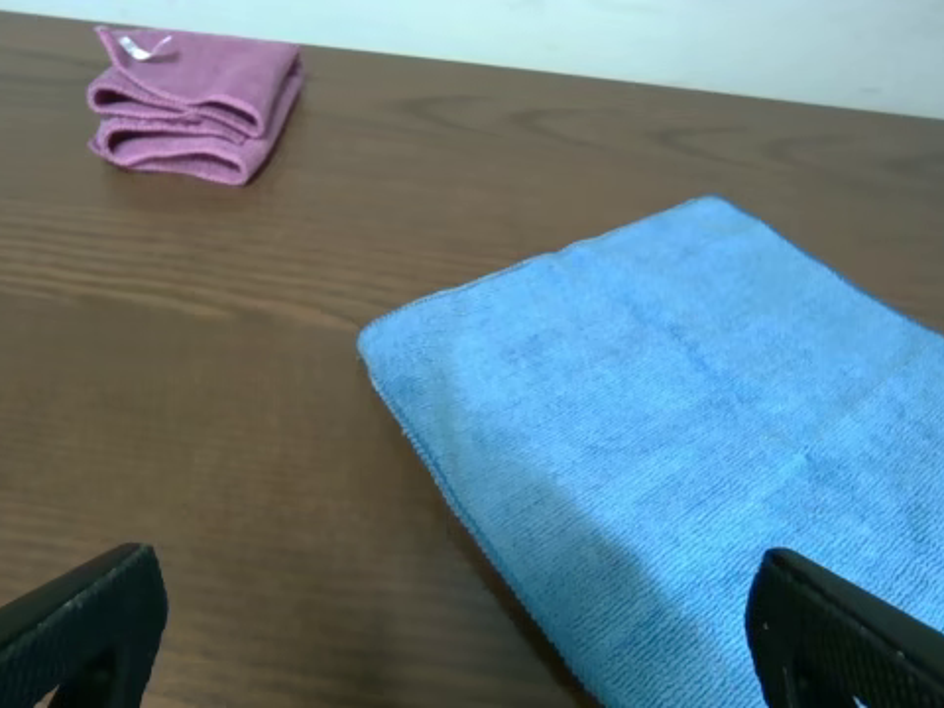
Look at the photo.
Suppose you drive the end effector forward by 0.2 m. Would you still come up short of the cloth at x=191, y=105?
A. No
B. Yes
B.
to point at the cloth at x=191, y=105 how must the gripper move in left right and up down
A. right by 0.15 m and down by 0.04 m
B. right by 0.15 m and up by 0.04 m
C. left by 0.15 m and down by 0.04 m
D. left by 0.15 m and up by 0.04 m
D.
